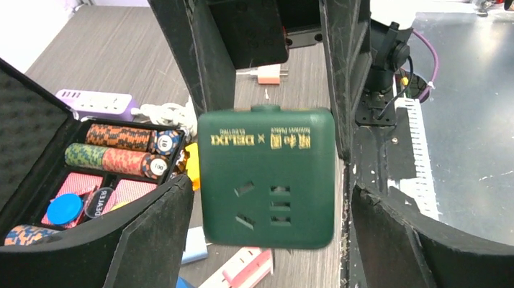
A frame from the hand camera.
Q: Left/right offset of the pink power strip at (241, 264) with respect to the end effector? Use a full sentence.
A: Lining my fingers up with the pink power strip at (241, 264) takes a sideways move of 0.039 metres left.
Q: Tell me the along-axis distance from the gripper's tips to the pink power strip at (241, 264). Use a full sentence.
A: The gripper's remaining advance to be level with the pink power strip at (241, 264) is 0.044 metres.
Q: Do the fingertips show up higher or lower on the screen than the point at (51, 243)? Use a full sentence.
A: In the frame, the fingertips appear higher than the point at (51, 243).
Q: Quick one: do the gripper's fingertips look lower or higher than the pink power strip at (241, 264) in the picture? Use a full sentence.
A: In the picture, the gripper's fingertips appear higher than the pink power strip at (241, 264).
